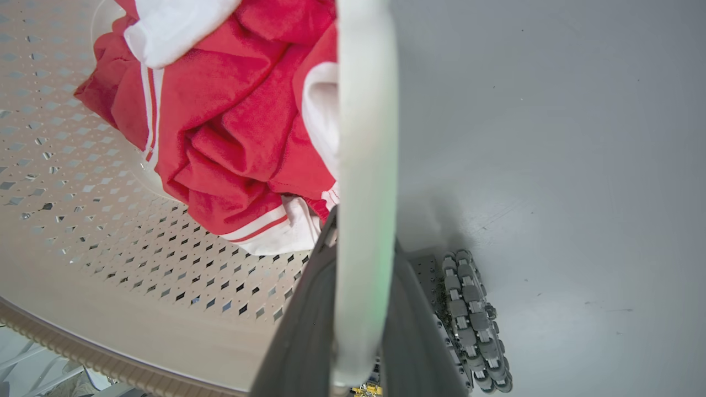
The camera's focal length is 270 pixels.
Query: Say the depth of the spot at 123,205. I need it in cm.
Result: Measured from the camera, the spot at 123,205 is 25.1cm away.
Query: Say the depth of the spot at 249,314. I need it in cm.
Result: Measured from the camera, the spot at 249,314 is 19.1cm away.
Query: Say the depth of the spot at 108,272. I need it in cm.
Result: Measured from the camera, the spot at 108,272 is 21.0cm away.
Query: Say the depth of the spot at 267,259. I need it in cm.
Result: Measured from the camera, the spot at 267,259 is 22.7cm away.
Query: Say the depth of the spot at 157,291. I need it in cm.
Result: Measured from the camera, the spot at 157,291 is 20.4cm away.
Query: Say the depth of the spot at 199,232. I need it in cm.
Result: Measured from the camera, the spot at 199,232 is 25.1cm away.
